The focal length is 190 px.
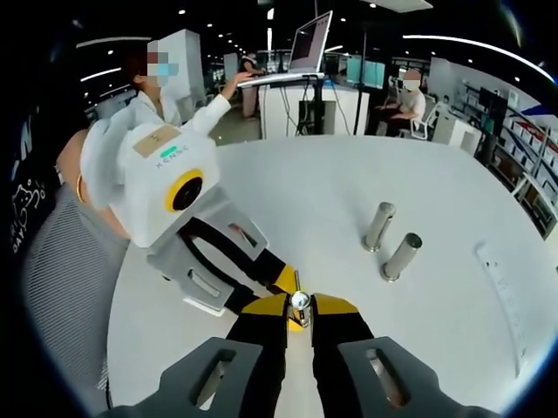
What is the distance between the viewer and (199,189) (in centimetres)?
9.3

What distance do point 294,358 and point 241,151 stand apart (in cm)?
42.6

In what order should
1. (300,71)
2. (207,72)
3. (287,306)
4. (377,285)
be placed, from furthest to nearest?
(207,72) > (300,71) > (377,285) > (287,306)

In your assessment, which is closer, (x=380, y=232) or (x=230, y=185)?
(x=380, y=232)

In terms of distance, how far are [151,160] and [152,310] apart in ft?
0.633

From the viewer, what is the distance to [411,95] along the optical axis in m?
1.607

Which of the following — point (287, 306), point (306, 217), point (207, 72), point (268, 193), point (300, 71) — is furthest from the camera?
point (207, 72)

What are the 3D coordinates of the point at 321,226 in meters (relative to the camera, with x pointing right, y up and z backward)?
(0.041, -0.019, -0.246)

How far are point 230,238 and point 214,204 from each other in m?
0.030

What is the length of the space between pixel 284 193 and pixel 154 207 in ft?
0.779

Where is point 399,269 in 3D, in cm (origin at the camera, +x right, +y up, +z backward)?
(11.5, -6.0, -16.4)

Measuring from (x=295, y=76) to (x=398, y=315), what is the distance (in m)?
0.589

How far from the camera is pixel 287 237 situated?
23.4 centimetres

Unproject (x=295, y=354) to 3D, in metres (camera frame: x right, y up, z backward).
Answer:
(0.004, -0.129, -0.132)

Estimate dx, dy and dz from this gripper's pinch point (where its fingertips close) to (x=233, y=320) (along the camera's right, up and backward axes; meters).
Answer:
(-0.061, -0.045, -0.031)

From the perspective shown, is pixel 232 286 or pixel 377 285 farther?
pixel 377 285

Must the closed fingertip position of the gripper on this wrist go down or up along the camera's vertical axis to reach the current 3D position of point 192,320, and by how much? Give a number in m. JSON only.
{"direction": "down", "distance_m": 0.052}

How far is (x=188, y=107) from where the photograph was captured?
9.430 feet

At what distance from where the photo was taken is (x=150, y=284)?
174 millimetres

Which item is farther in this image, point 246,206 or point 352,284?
point 246,206

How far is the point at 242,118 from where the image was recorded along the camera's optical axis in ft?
10.702

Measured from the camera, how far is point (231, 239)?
0.443ft

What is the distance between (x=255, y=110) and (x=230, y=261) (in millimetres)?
3536

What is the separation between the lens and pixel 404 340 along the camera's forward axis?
0.422ft

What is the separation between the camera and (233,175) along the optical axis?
0.343m

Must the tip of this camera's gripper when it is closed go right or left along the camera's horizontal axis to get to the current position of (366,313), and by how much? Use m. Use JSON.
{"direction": "right", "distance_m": 0.073}

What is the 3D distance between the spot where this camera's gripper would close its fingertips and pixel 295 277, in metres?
0.020
